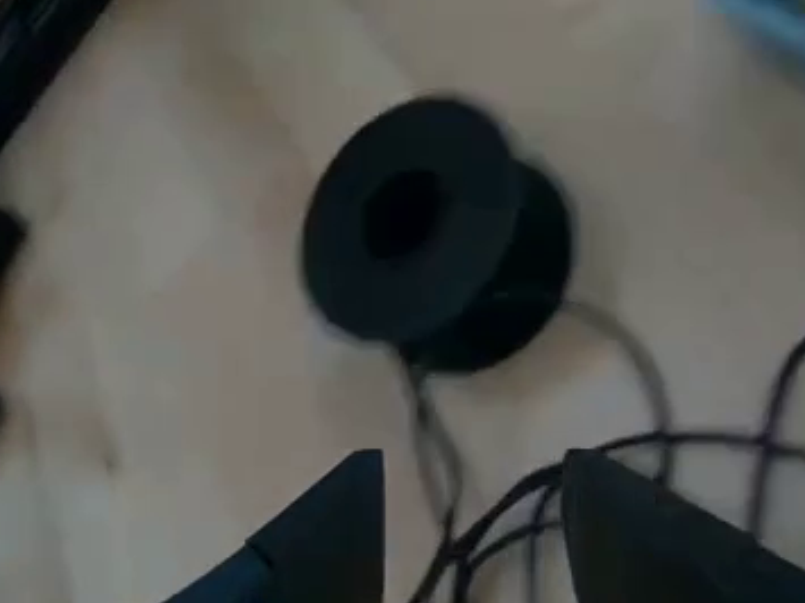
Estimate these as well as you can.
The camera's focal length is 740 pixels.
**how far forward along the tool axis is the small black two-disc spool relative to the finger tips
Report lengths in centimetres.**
8.3

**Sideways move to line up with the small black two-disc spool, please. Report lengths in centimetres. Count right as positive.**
-0.3

